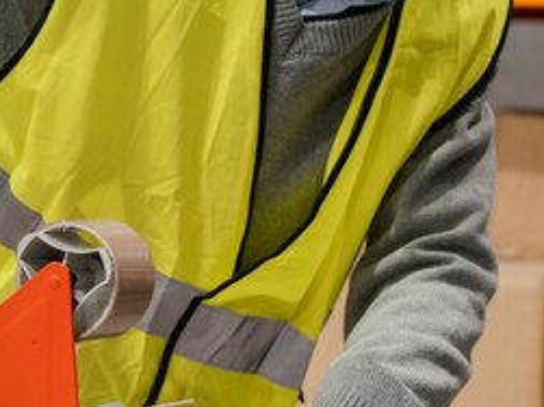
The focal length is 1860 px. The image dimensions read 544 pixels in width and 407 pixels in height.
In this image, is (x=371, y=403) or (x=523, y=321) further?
(x=523, y=321)

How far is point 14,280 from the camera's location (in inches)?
60.6

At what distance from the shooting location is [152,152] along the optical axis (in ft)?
5.11

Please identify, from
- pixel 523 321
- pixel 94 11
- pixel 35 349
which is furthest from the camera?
pixel 523 321

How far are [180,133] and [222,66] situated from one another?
7 cm

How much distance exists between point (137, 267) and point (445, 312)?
402mm

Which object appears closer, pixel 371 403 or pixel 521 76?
pixel 371 403

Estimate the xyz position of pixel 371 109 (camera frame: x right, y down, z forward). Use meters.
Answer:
(0.09, -0.08, 1.63)

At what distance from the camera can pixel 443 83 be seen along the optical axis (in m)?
1.65

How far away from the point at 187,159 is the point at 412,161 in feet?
0.75

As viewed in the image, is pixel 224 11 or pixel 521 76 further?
pixel 521 76

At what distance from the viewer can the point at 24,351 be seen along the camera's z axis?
1283 millimetres

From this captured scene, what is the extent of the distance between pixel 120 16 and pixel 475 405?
1446 mm

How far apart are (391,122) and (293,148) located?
9 cm

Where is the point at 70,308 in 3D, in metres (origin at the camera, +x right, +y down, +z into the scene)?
(-0.14, 0.07, 1.27)

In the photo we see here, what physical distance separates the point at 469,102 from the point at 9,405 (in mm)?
581

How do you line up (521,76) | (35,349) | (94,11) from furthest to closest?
(521,76) → (94,11) → (35,349)

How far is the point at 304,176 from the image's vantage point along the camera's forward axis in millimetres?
1627

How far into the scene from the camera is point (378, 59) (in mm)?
1631

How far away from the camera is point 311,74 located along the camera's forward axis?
159 centimetres

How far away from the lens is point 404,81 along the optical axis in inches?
64.8

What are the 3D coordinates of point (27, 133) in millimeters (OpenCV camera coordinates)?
(-203, -58, 1538)

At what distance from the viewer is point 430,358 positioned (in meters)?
1.57
